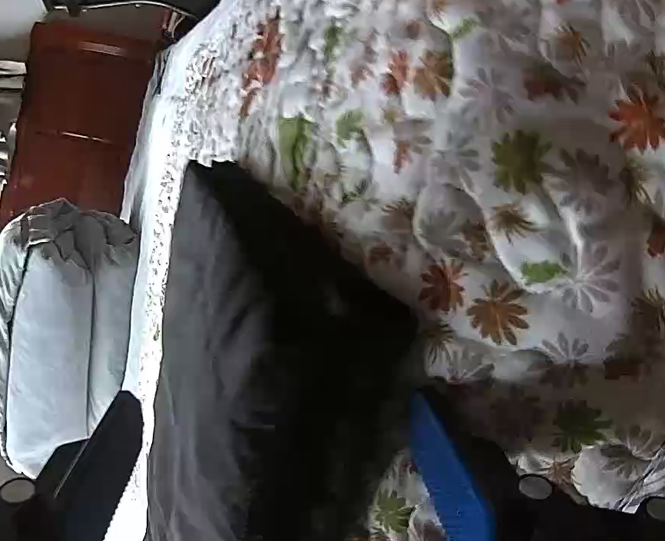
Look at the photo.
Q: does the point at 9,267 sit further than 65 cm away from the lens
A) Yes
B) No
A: A) Yes
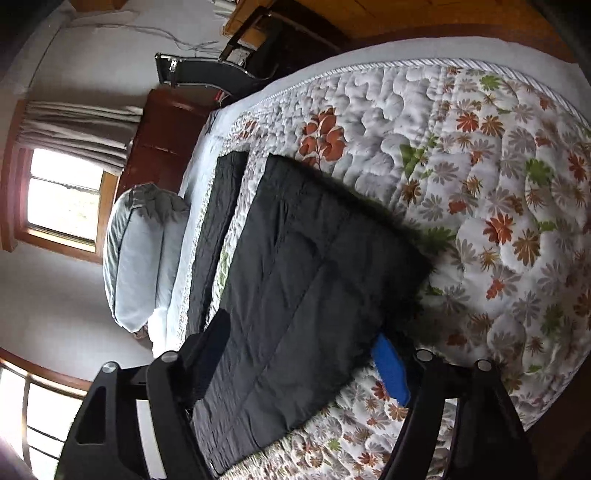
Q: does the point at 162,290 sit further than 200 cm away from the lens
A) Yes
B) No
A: B) No
